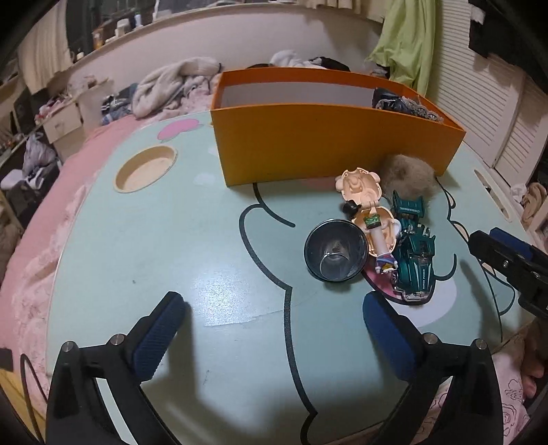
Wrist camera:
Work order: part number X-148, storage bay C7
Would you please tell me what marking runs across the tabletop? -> Curving black lines
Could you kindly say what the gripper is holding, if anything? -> It isn't holding anything.
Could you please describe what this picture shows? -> An open gripper with dark blue pads reaches over a pale green table on a bed, where a few small items sit in front of an orange box.
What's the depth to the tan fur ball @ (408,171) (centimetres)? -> 12.5 cm
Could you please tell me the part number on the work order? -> X-148
